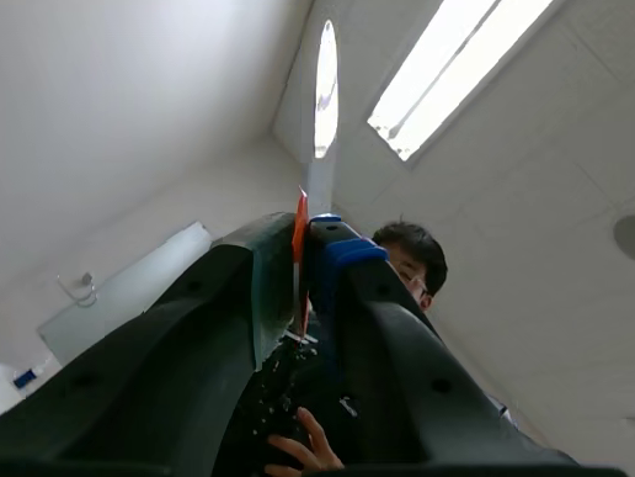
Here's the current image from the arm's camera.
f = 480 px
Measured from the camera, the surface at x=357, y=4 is 172.2 centimeters away.
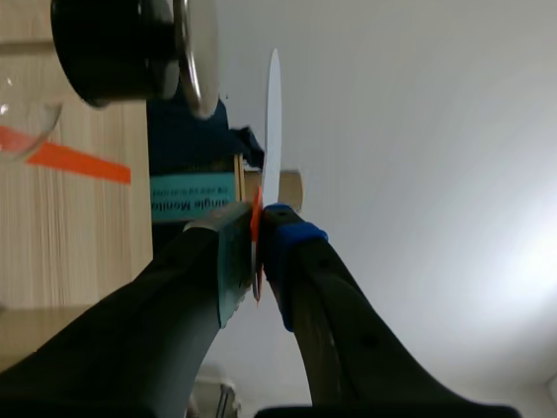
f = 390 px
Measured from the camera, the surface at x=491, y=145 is 110.0 centimeters away.
